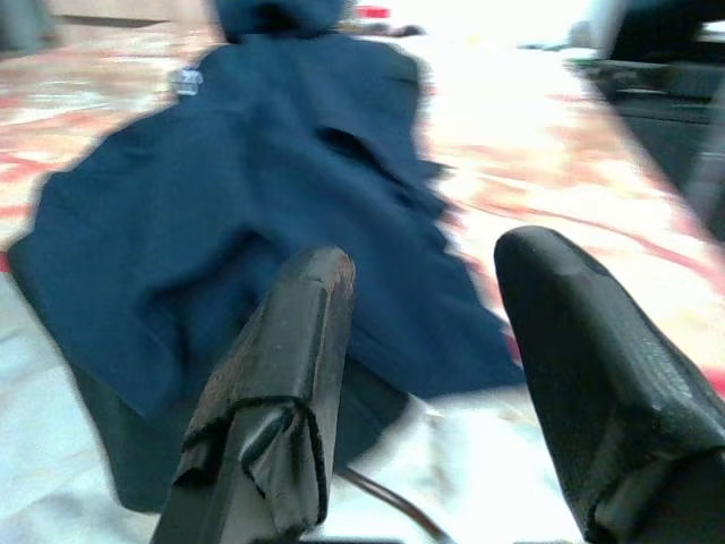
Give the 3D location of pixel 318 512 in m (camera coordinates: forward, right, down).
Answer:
(0.071, -0.007, 0.037)

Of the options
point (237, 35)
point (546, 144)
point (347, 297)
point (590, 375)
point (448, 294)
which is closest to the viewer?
point (590, 375)

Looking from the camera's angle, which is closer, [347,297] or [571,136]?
[347,297]

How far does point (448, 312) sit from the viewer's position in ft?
0.620

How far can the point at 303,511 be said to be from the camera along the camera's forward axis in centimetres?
6.6

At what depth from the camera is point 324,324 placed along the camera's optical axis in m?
0.067

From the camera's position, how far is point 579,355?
0.066 m

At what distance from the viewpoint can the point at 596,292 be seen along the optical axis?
0.225 feet

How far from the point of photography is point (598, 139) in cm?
41.7

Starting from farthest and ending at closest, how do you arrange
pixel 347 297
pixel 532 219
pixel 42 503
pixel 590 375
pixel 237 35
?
pixel 42 503
pixel 237 35
pixel 532 219
pixel 347 297
pixel 590 375

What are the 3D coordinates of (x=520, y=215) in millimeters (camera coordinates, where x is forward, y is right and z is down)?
(292, 99, -34)

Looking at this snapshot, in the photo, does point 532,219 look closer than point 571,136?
Yes

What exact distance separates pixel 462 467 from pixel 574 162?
0.733 m

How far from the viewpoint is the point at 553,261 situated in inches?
3.12

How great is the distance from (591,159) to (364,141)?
243mm

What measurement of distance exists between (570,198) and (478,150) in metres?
0.099

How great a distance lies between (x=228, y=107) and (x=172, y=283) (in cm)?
12.1

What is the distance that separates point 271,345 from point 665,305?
226 mm

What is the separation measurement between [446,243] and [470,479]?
82.0 centimetres

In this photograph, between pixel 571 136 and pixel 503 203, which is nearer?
pixel 503 203

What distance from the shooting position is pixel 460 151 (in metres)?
0.382

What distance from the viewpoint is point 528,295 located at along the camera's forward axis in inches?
3.34

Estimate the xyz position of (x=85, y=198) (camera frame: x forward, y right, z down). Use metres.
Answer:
(0.232, -0.141, -0.036)
